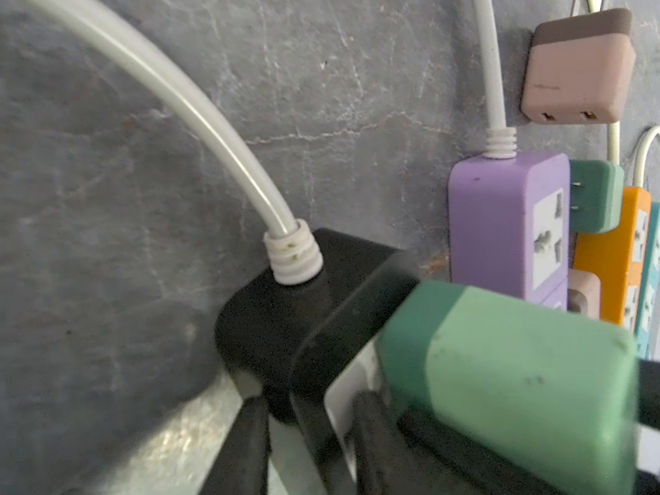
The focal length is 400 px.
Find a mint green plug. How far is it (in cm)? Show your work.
Location: (523, 373)
Opposite edges: (492, 450), (567, 313)
Apparent size = √((567 - 492)² + (450 - 313)²) = 156 px
Actual size ≈ 3.0 cm
Distance = focal length × actual size / apparent size = 400 × 3.0 / 156 = 7.7 cm
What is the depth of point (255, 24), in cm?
10.5
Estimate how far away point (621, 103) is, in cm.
18.6
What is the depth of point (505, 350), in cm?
7.9
